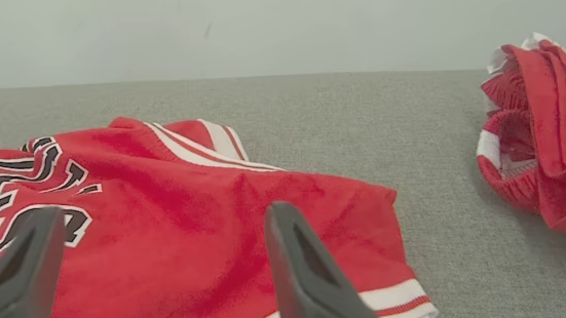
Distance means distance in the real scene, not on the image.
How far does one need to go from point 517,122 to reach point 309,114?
132 mm

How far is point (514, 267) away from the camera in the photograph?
247mm

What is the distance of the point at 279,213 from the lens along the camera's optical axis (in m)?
0.104

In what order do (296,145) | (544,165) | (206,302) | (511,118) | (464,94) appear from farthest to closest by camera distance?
(464,94) → (296,145) → (511,118) → (544,165) → (206,302)

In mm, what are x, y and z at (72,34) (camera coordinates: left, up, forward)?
(271, 163, 618)

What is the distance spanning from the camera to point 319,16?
616 mm

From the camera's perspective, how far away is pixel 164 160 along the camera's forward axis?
25.9cm

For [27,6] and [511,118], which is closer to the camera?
[511,118]

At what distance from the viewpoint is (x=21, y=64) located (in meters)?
0.636

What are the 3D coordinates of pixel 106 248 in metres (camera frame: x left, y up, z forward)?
(0.078, -0.040, 0.213)

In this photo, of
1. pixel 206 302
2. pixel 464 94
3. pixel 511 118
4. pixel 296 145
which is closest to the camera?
pixel 206 302

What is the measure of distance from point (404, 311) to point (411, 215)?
0.227ft

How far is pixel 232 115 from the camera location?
0.375 metres

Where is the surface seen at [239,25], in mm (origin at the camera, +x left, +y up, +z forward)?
(53, 163, 620)

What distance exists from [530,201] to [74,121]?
0.979 ft

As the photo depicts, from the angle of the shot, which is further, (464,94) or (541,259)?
(464,94)

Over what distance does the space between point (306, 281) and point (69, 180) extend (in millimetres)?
208

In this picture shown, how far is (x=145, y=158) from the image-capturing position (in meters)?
0.257

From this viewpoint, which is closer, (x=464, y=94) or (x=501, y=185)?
(x=501, y=185)

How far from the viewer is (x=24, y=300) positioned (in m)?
0.079

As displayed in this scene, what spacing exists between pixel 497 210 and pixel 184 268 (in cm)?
16.4

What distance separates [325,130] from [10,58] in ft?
1.636

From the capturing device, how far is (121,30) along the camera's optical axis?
618 millimetres
